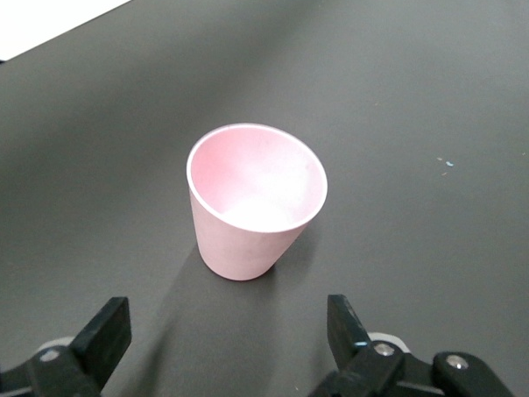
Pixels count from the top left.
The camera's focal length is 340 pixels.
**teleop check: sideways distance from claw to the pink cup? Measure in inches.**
0.6 inches to the right, more or less.

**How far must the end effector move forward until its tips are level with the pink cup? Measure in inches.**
Around 2.9 inches forward.

